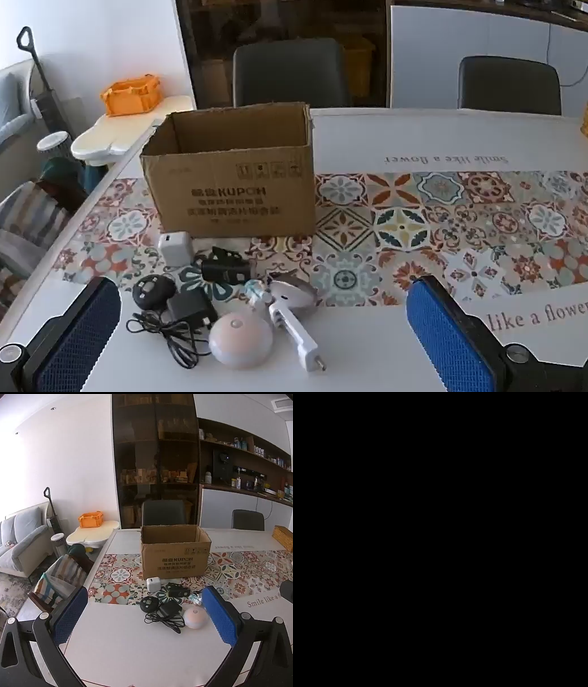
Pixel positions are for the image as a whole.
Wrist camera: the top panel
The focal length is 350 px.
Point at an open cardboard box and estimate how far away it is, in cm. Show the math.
Pixel: (236, 181)
Endpoints: (143, 176), (313, 168)
Apparent span = √((313 − 143)² + (176 − 168)²) = 170 px
Actual span ≈ 23.0 cm
Depth = focal length × actual span / apparent span = 350 × 23.0 / 170 = 47.4 cm
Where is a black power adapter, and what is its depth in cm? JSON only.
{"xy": [191, 309], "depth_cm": 39.3}
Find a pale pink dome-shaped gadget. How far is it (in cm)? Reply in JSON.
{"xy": [241, 340], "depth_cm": 34.7}
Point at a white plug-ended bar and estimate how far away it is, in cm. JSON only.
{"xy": [298, 337], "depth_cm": 33.2}
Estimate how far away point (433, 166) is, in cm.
62.5
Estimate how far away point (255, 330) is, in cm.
35.9
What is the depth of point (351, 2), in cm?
128.2
